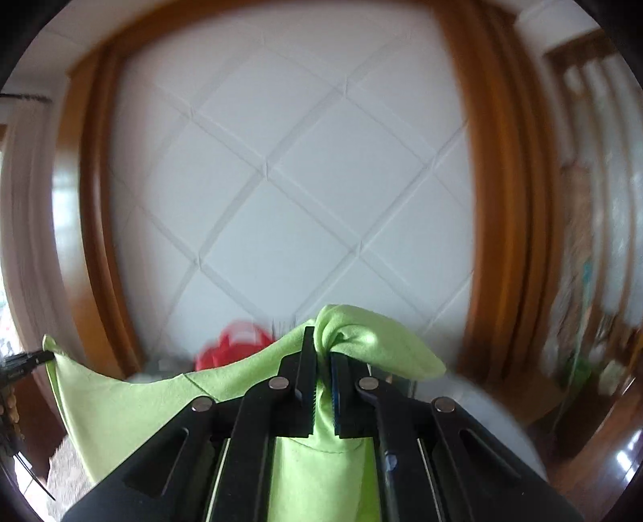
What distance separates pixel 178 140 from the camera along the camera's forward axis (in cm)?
71.3

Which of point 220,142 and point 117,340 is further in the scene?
point 117,340

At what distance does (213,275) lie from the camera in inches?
33.64

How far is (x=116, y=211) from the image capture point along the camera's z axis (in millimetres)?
789

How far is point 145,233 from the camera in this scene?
81.7 cm

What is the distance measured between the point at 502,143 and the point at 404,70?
1.392 ft

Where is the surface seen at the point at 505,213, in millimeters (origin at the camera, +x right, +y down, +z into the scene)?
(647, -200, 672)

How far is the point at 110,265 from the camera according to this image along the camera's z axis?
80.3 centimetres

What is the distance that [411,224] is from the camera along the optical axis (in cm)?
77.4

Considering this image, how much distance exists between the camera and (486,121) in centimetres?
59.6

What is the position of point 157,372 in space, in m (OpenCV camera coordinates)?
(-0.526, 0.328, 0.617)

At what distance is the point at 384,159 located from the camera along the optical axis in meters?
0.721

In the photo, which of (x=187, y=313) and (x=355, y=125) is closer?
(x=355, y=125)

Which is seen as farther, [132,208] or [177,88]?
[132,208]

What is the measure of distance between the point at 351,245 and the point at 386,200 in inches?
7.41

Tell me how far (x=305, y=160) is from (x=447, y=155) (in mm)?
487

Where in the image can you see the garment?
(133,406)

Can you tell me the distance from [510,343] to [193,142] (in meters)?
1.466
